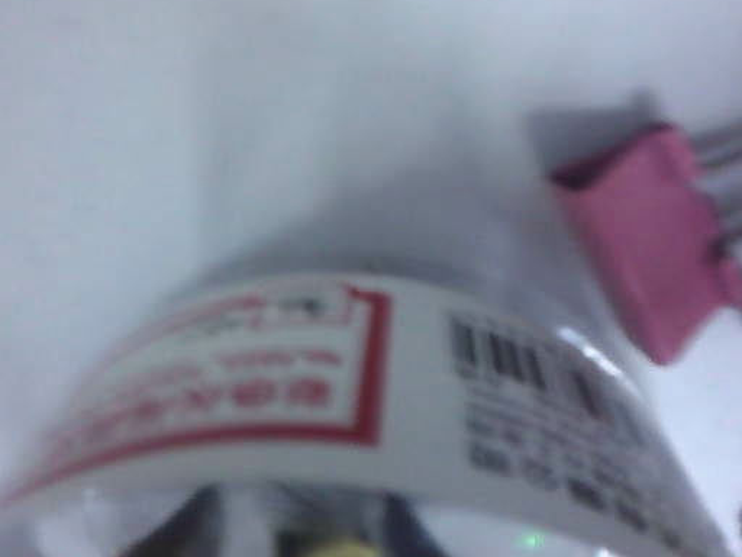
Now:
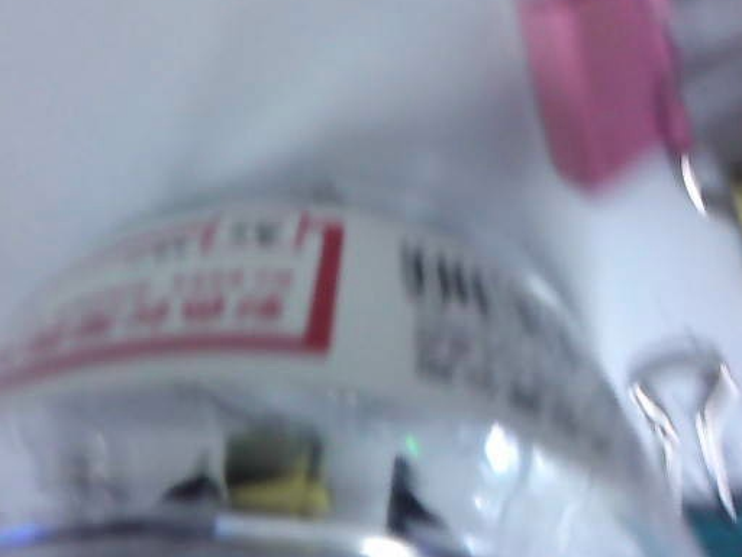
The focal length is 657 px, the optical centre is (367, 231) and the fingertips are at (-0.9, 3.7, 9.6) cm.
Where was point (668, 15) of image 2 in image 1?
[704, 185]
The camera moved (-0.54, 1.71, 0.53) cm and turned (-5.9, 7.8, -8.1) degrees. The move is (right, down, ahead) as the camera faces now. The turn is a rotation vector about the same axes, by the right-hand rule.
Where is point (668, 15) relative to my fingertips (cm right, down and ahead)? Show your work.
In image 1: (704, 185)
Lens distortion: small
With the camera's turn undone = (704, 185) rotated by (5.9, -7.8, 8.1) degrees = (608, 161)
Disparity in y = 161 - 15 = 146 px
Pixels from centre = 161 - 231 = -70 px
Depth = (focal length × move down - pixels from centre × move ahead) / disparity = (657 × 1.71 - (-70) × 0.53) / 146 = (1123.47 - (-37.1)) / 146 = 1160.57 / 146 = 7.9 cm
Right of the camera = (x - centre x) × depth / focal length = (668 - 367) × 7.9 / 657 = 3.6 cm
Down from the camera = (y - centre y) × depth / focal length = (15 - 231) × 7.9 / 657 = -2.6 cm
Offset = (right, down, depth) - fingertips = (3.6, -2.6, 7.9) - (-0.9, 3.7, 9.6) = (4.5, -6.3, -1.7) cm
Between the fingers? no
